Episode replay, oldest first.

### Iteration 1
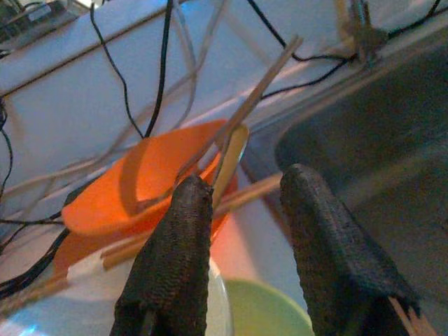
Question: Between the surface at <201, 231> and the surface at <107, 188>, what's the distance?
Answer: 29.0 centimetres.

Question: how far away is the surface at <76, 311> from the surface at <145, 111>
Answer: 31.5 centimetres.

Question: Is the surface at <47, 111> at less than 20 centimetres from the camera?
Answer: No.

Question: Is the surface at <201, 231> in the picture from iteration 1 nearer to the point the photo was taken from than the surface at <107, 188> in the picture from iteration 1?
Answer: Yes.

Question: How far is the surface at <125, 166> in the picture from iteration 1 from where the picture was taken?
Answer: 35.6 centimetres.


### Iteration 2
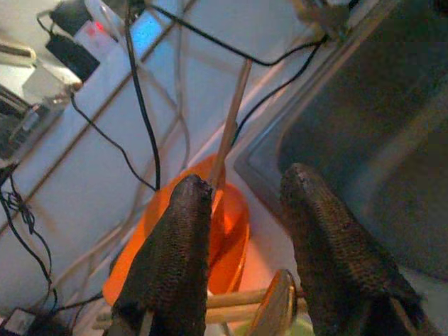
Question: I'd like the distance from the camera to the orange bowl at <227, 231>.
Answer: 30.2 centimetres.

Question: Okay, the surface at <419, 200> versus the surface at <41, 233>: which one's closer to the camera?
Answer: The surface at <419, 200>.

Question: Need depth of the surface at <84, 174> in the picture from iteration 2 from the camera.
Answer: 44.4 centimetres.

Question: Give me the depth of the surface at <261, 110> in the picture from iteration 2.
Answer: 46.5 centimetres.

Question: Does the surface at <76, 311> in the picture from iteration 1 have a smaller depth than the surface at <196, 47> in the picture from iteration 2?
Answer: Yes.

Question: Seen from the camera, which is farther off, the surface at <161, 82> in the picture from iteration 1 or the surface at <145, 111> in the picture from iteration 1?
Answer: The surface at <145, 111> in the picture from iteration 1.

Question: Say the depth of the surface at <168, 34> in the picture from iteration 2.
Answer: 41.5 centimetres.

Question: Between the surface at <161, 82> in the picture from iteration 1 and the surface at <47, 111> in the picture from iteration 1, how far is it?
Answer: 18.4 centimetres.

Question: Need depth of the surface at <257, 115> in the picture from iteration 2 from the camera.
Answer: 46.6 centimetres.

